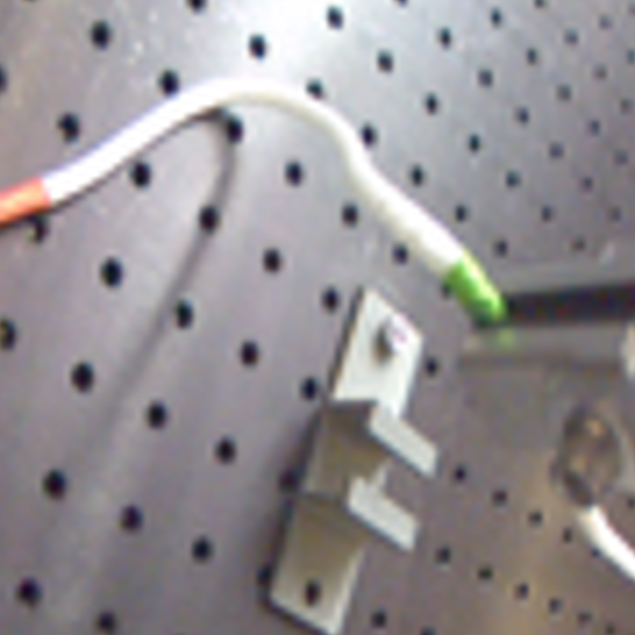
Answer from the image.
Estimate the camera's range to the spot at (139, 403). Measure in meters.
0.219 m
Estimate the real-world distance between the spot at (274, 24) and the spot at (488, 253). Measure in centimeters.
11.4 cm
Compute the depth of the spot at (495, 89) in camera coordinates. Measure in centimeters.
31.0 cm
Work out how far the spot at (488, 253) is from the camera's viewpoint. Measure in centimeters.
30.3 cm
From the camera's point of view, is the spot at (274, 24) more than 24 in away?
nope
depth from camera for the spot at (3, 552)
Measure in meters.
0.194 m
